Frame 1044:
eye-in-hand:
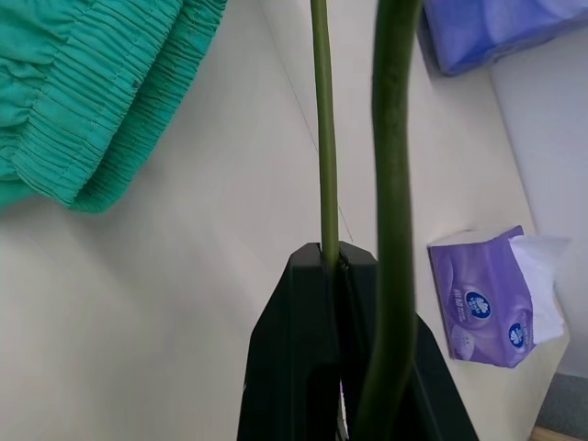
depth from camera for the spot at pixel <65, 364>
16 cm
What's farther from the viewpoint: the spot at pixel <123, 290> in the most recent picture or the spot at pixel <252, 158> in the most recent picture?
the spot at pixel <252, 158> in the most recent picture
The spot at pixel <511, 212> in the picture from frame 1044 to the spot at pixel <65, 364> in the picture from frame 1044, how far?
55 cm
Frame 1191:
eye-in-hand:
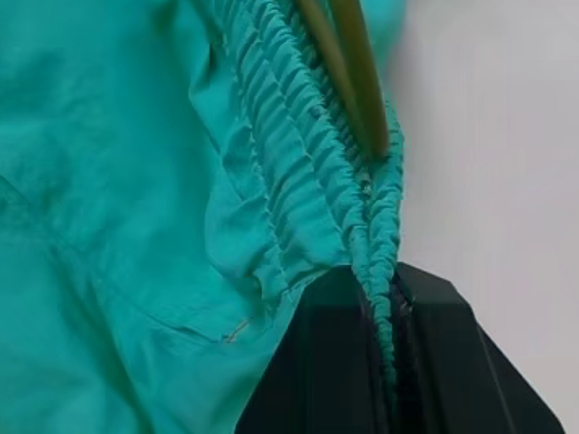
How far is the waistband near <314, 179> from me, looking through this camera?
10 cm
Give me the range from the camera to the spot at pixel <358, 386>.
7 cm
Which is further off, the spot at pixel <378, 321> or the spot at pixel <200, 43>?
the spot at pixel <200, 43>
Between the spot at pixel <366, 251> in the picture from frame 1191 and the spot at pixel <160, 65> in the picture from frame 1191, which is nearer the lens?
the spot at pixel <366, 251> in the picture from frame 1191
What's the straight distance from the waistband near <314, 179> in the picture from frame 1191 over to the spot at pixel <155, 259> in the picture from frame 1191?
9 cm
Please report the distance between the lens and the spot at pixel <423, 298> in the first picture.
35 cm
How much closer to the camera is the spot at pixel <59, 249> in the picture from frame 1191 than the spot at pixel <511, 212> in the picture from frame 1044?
34 cm
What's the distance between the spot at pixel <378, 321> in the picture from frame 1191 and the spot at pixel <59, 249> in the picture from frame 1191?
12 cm
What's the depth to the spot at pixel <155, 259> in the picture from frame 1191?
18 cm
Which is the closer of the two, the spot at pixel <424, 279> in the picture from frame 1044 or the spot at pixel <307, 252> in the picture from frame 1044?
the spot at pixel <307, 252> in the picture from frame 1044
